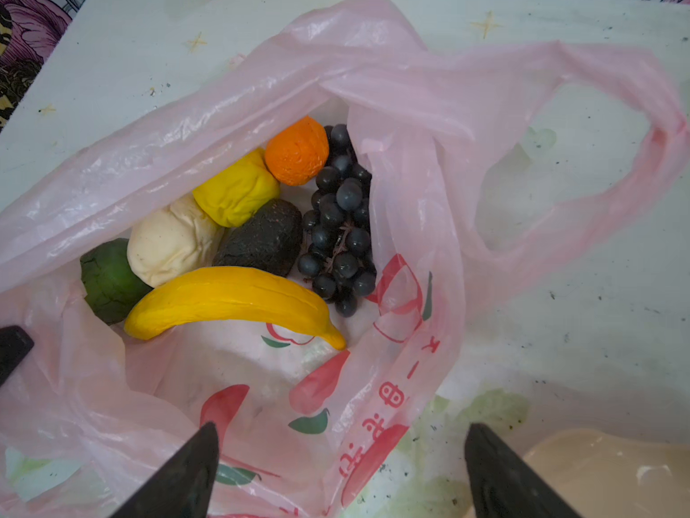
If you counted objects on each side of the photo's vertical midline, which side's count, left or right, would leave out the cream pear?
right

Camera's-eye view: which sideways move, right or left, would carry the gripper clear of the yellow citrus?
right

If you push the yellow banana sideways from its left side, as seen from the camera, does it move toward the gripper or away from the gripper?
toward the gripper

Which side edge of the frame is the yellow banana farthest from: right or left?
right

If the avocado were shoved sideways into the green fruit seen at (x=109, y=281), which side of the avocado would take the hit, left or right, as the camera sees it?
left

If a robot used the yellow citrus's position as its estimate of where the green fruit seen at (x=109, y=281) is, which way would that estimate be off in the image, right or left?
right

